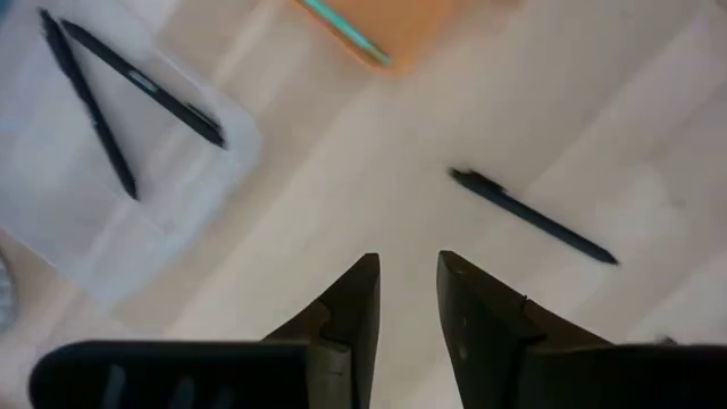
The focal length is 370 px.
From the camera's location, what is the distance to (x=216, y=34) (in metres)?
0.266

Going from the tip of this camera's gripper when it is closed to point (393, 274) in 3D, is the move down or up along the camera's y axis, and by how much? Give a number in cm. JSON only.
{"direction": "down", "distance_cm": 3.4}

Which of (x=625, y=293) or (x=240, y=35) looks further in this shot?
(x=625, y=293)

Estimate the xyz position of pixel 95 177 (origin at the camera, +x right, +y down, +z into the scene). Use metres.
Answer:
(-0.216, -0.024, 0.289)

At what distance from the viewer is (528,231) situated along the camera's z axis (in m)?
0.281

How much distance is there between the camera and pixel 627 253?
281 mm

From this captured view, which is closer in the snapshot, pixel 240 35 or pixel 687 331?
pixel 240 35

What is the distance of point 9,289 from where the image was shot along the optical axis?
30.8 cm

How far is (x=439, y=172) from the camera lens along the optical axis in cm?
27.7

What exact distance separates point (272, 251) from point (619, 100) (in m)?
0.283

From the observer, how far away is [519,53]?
0.851ft

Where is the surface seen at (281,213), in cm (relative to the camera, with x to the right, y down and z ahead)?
(-6.7, 0.4, 28.9)

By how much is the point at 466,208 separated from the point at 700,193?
17.3 cm

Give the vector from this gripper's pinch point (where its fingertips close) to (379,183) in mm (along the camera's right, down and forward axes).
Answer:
(0, -38, 171)

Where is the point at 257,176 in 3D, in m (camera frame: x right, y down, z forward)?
(-0.085, -0.024, 0.284)

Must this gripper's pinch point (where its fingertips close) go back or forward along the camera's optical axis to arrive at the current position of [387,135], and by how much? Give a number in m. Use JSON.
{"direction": "forward", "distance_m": 0.164}

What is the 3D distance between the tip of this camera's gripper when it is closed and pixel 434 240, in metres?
0.182

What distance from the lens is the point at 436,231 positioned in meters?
0.285

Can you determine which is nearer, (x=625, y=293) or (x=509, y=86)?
(x=509, y=86)

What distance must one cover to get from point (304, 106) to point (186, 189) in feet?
0.375

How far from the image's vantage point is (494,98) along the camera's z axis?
0.871 feet

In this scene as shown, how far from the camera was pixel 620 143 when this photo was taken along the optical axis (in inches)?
10.50

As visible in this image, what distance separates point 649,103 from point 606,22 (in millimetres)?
66

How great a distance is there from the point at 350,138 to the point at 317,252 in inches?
3.69

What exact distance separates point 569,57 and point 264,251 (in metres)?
0.270
